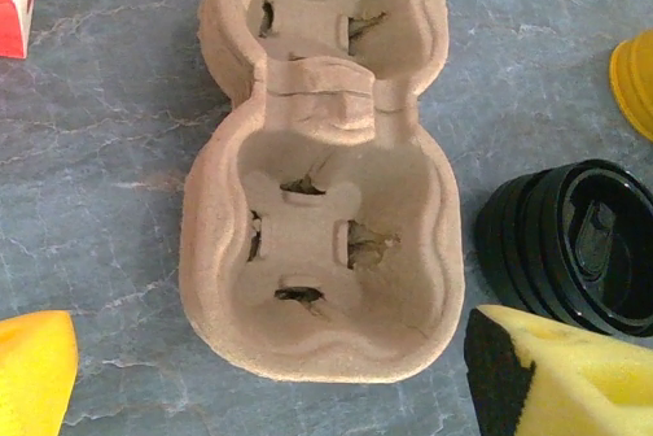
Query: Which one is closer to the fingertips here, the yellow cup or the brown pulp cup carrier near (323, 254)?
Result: brown pulp cup carrier
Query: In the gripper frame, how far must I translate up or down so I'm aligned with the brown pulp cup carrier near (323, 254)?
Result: 0.072 m down
